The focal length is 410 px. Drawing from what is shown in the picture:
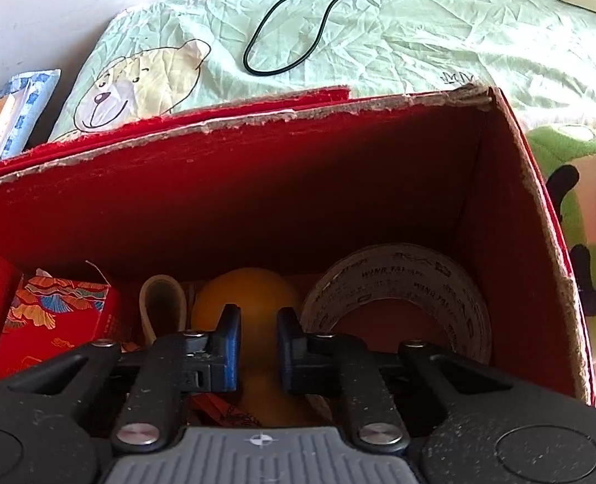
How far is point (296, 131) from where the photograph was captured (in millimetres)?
137

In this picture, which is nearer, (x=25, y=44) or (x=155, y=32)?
(x=155, y=32)

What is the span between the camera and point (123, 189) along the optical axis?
164 mm

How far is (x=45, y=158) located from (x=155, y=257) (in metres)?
0.090

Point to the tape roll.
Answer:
(395, 292)

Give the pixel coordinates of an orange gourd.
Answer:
[246,297]

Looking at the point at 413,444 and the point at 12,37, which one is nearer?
the point at 413,444

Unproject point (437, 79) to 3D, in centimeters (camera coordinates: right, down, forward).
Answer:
(11.5, -12.9, 30.1)

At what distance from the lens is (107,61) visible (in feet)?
1.351

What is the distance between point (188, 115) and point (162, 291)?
103mm

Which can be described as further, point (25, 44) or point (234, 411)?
point (25, 44)

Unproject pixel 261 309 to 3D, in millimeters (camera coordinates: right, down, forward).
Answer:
(-16, 30, 183)

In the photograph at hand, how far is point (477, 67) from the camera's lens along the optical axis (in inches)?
11.84

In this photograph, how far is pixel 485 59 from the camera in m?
0.302

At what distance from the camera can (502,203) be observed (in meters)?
0.127

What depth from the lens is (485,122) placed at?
0.128 meters

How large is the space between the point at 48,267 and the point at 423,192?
235mm

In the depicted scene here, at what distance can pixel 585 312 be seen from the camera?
0.470 ft

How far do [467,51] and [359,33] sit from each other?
10.3cm
